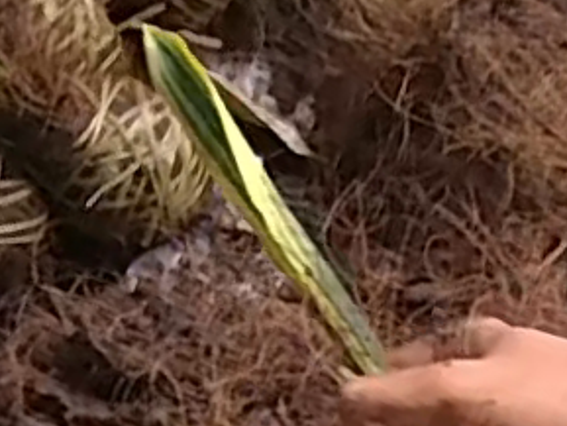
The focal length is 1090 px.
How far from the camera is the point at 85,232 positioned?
691 millimetres

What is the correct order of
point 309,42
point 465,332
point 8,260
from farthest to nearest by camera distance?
1. point 309,42
2. point 8,260
3. point 465,332

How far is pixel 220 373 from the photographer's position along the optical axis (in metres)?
0.600

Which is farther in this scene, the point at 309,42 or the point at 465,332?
the point at 309,42

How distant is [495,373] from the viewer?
0.333 metres

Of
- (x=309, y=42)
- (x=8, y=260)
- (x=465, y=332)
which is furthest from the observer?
(x=309, y=42)

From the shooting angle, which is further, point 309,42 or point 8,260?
point 309,42

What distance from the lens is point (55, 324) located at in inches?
25.40

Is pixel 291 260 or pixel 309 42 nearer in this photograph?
pixel 291 260

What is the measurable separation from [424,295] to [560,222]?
3.99 inches

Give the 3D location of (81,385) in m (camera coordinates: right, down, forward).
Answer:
(-0.107, 0.092, 0.616)

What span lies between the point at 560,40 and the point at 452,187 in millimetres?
126

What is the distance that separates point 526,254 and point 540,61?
124mm

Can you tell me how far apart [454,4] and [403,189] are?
118mm

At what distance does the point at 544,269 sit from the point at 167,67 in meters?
0.276

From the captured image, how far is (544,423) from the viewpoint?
0.320 meters

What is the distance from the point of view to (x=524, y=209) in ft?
2.183

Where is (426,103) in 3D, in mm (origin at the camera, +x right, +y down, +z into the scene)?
(88, -67, 663)

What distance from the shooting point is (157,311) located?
0.646 meters

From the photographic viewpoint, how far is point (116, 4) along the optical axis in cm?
72.1

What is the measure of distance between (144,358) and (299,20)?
279 mm

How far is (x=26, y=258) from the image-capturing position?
65.3cm

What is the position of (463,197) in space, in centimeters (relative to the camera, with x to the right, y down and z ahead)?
(10.9, -0.9, 65.5)
